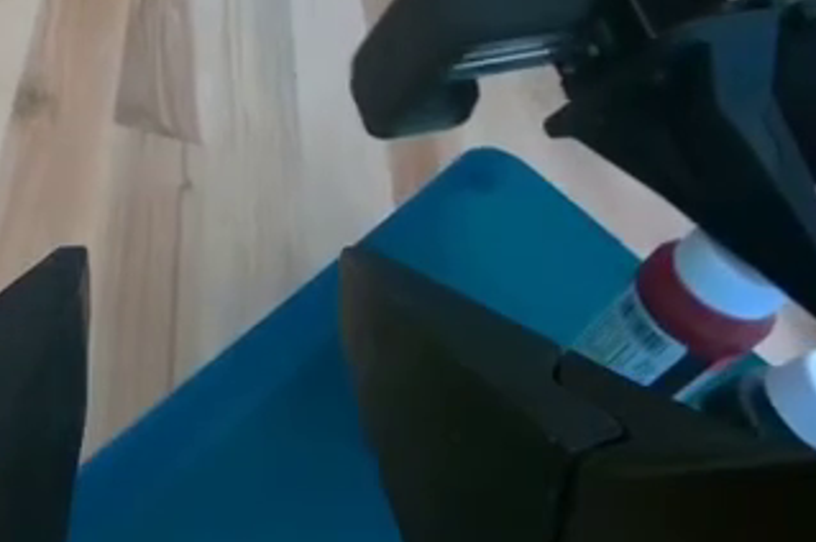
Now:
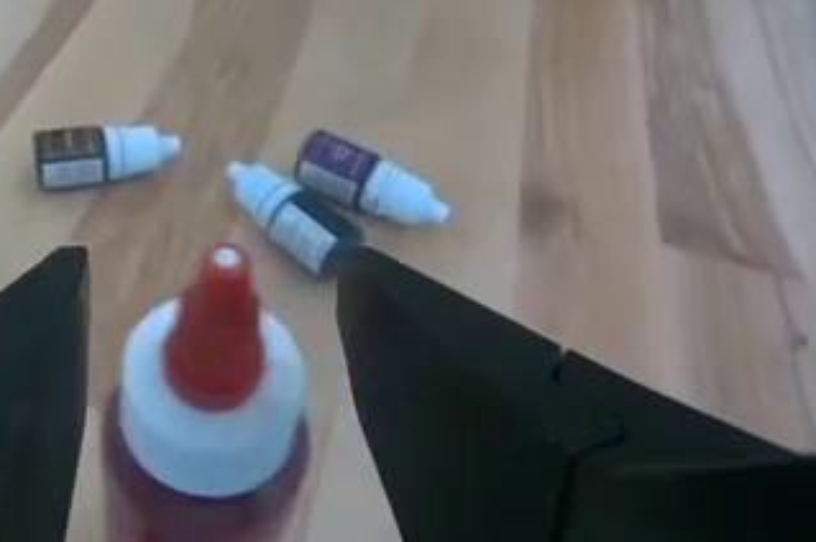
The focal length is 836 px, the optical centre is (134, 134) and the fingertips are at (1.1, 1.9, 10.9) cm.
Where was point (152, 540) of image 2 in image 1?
out of view
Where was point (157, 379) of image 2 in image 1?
out of view
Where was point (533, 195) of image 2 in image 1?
[27, 89]
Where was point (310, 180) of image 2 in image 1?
out of view
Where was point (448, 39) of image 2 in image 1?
out of view
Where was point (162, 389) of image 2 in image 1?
out of view
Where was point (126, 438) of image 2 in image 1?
out of view
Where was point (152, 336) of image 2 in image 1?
out of view
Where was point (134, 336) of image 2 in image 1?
out of view
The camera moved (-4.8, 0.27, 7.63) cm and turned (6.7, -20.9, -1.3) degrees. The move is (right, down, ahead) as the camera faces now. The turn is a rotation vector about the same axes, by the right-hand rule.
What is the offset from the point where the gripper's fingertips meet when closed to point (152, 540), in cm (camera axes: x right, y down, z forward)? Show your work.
Same point in image 1: out of view, so can't triangulate
Depth ≈ 13.2 cm
Right of the camera = (x - centre x) * depth / focal length = (152 - 134) * 13.2 / 836 = 0.3 cm
Down from the camera = (y - centre y) * depth / focal length = (540 - 134) * 13.2 / 836 = 6.4 cm
From the fingertips = (right, down, depth) - fingertips = (0.3, 6.4, 13.2) - (1.1, 1.9, 10.9) = (-0.8, 4.5, 2.3) cm
Is that point where the fingertips would close? no
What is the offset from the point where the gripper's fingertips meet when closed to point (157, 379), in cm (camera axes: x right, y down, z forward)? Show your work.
Same point in image 1: out of view, so can't triangulate
Depth ≈ 12.1 cm
Right of the camera = (x - centre x) * depth / focal length = (157 - 134) * 12.1 / 836 = 0.3 cm
Down from the camera = (y - centre y) * depth / focal length = (379 - 134) * 12.1 / 836 = 3.5 cm
From the fingertips = (right, down, depth) - fingertips = (0.3, 3.5, 12.1) - (1.1, 1.9, 10.9) = (-0.8, 1.6, 1.2) cm
Is that point where the fingertips would close? no
